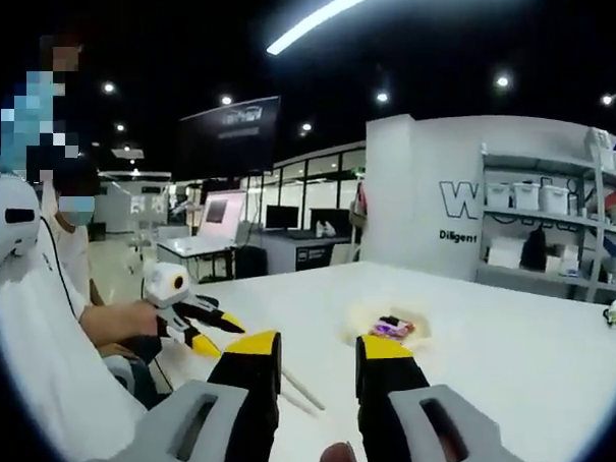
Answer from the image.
- How far does the point located at <422, 341> lie from the point of view of this shot? (in m) A rough figure will do. Number only.
= 0.4
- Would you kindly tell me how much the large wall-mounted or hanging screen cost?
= Sorry, the photo can't show that.
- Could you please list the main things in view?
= In view are gripper fingers, a white table, a pale container with small colorful items, a thin stick, a person, robot parts, screens, desks and shelves with bins.
- Estimate how far from the lens the surface at <406, 130> is. (in m) A rough figure will do. Number only.
= 2.6
- Find the depth of the surface at <169, 188>. (in m) A rough figure will do. Number only.
= 4.3
- How far is it from the surface at <318, 279> over to the surface at <406, 130>? (in m) A rough figure will do. Number only.
= 2.7
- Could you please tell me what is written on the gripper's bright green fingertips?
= The gripper's fingertips are actually yellow, and no writing is visible on them.
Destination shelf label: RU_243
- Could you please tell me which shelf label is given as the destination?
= It is RU_243.
